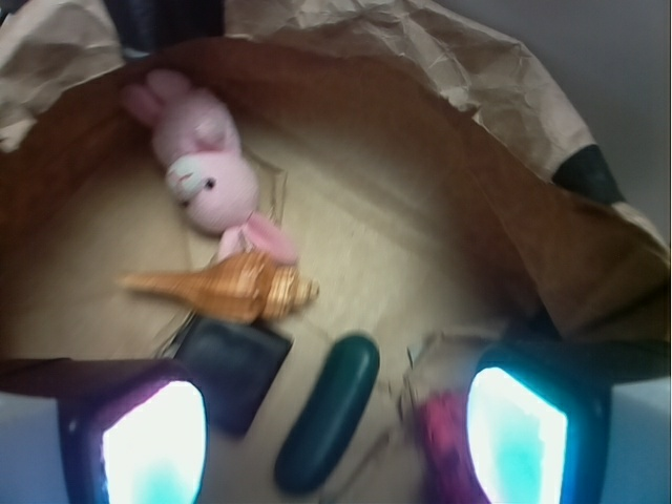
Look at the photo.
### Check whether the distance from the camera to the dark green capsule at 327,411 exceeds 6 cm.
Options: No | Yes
Yes

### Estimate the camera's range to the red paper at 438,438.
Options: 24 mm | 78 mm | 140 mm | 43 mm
140 mm

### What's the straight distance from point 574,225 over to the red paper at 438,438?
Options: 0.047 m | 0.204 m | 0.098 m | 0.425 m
0.098 m

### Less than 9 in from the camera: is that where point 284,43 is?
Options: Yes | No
Yes

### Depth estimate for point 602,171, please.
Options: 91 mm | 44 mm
91 mm

